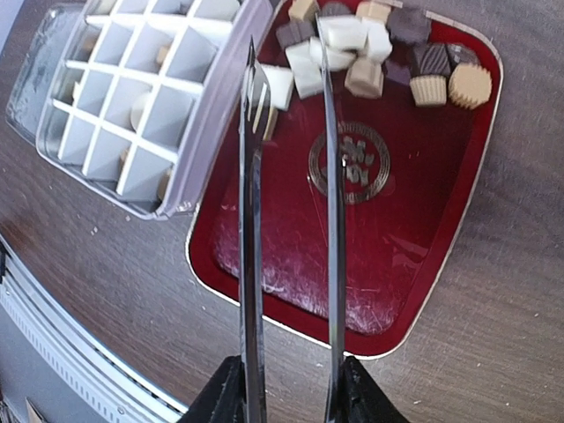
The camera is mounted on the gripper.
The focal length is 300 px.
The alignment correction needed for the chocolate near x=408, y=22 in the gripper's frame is 7.8 centimeters to the right and 13.6 centimeters up.
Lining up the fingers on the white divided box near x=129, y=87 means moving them 12.4 centimeters to the left and 9.4 centimeters up.
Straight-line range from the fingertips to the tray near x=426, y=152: 16.0 centimeters.
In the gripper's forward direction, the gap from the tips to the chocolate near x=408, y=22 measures 13.2 centimeters.
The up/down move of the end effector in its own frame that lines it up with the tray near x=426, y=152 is 4.9 centimeters up.
